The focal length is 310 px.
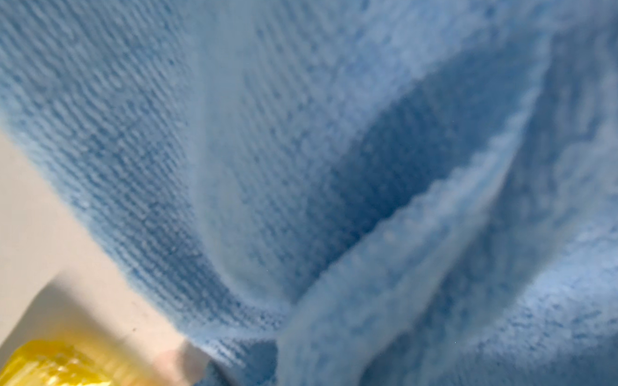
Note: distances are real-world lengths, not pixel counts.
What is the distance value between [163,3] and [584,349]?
0.147 m

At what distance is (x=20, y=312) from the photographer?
0.352 ft

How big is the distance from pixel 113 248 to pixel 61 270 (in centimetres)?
2.9

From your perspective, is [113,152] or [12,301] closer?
[113,152]

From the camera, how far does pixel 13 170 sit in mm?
90

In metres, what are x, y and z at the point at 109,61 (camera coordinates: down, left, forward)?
(-0.029, 0.047, 0.073)

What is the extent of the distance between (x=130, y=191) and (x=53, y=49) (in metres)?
0.035

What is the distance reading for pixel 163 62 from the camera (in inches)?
2.97

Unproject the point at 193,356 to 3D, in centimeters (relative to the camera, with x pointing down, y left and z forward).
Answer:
(5.1, 3.8, 11.0)

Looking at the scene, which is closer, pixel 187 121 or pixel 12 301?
pixel 187 121

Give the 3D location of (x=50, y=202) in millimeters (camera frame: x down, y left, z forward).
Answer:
(2, 76, 93)

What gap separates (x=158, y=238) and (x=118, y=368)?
5.5cm

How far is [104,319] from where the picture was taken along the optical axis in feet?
0.348

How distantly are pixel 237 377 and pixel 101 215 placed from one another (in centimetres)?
6.1

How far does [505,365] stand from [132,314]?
119mm

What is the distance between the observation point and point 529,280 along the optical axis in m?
0.088

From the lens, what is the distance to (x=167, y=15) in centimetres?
7.2

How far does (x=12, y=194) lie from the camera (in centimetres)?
9.3

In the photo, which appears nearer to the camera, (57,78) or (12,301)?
(57,78)

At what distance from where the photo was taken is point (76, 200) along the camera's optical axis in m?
0.082

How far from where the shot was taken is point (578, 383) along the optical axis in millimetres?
99
